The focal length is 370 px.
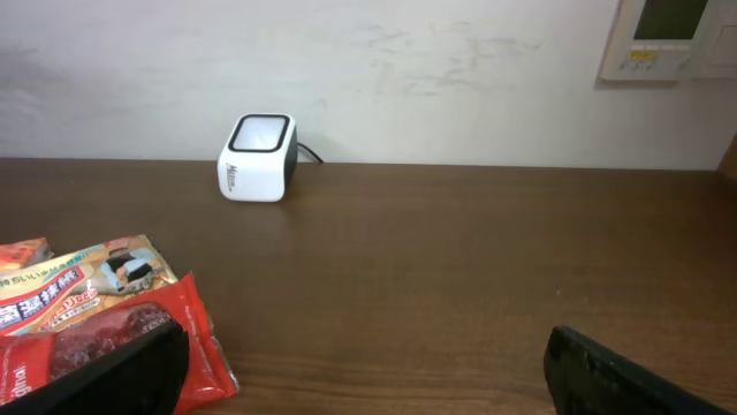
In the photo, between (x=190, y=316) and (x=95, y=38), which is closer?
(x=190, y=316)

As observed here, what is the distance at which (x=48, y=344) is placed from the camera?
0.24 metres

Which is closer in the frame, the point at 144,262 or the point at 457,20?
the point at 144,262

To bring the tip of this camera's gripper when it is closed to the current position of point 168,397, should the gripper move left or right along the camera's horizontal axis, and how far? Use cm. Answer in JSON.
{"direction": "left", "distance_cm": 4.5}

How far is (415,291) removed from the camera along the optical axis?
0.36 metres

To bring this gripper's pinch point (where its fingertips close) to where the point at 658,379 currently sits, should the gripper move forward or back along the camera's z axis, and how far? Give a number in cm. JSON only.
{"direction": "back", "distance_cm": 2.9}

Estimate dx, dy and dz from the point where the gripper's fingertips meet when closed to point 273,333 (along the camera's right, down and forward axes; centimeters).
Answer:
(-7.7, 7.2, 21.7)

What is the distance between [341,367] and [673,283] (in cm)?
34.1

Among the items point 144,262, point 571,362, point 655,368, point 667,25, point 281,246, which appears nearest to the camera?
point 571,362

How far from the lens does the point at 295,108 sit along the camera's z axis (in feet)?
1.97

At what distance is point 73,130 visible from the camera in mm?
626

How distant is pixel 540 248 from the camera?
42.2 centimetres

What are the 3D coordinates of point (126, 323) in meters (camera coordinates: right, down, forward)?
(-0.174, 0.085, 0.270)

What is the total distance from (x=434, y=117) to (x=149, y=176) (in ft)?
1.51

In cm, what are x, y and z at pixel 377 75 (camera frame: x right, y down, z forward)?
(1.8, -20.0, 57.1)

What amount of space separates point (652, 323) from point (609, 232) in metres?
0.15

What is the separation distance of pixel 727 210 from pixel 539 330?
401 mm

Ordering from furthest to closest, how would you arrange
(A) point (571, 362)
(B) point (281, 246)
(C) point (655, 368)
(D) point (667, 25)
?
(D) point (667, 25) > (B) point (281, 246) > (C) point (655, 368) > (A) point (571, 362)

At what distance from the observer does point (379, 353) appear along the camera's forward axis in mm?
295

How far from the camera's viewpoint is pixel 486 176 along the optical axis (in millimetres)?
586

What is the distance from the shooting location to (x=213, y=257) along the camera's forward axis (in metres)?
0.40

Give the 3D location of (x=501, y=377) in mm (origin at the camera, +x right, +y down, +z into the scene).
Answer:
(102, 128, 277)

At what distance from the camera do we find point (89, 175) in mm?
582

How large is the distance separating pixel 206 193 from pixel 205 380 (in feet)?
1.09

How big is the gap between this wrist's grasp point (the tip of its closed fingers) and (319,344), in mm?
225

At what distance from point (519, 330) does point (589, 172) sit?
406mm

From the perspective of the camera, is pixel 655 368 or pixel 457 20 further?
pixel 457 20
